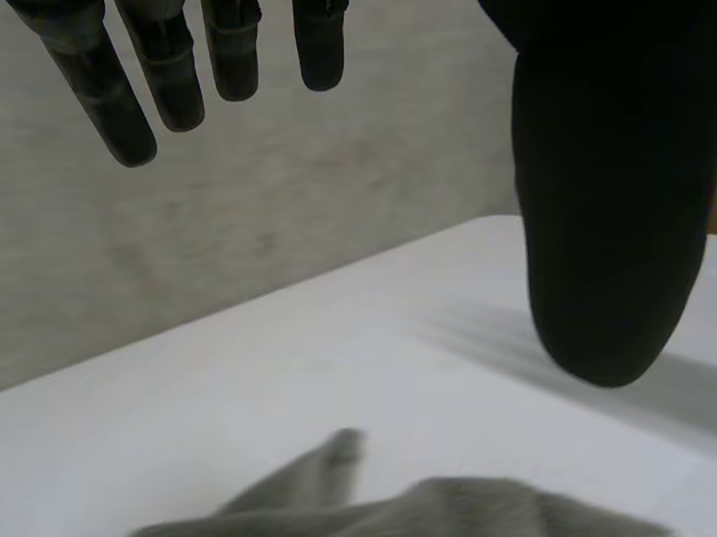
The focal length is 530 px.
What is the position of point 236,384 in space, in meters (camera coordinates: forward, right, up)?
(0.495, -0.117, -0.111)

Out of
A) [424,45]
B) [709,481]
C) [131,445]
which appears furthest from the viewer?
[424,45]

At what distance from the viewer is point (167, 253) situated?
0.65 metres

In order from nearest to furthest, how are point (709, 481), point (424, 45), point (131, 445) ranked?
point (709, 481) < point (131, 445) < point (424, 45)

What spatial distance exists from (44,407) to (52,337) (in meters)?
0.10

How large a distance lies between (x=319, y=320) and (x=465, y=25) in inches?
22.52

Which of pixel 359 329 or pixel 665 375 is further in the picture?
pixel 359 329

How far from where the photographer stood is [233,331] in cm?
62.0

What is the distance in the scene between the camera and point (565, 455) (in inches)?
12.92

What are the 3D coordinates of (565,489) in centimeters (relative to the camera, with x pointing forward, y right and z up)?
(30.2, 11.8, -12.7)

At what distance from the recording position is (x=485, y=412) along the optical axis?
0.38 metres

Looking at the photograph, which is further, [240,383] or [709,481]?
[240,383]

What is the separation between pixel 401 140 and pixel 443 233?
0.17 meters

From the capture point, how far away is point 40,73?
1.765 ft

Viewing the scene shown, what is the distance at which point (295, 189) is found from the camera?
2.413ft

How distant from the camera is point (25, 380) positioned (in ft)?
1.88

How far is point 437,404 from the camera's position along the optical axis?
1.314 ft

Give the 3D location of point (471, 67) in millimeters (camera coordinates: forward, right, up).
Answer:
(887, 189, 339)

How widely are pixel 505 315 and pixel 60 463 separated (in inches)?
17.11

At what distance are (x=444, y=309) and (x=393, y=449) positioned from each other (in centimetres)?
23.8

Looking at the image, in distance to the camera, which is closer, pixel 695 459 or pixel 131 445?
pixel 695 459

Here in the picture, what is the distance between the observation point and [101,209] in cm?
59.4

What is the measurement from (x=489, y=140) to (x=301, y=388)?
0.65 meters
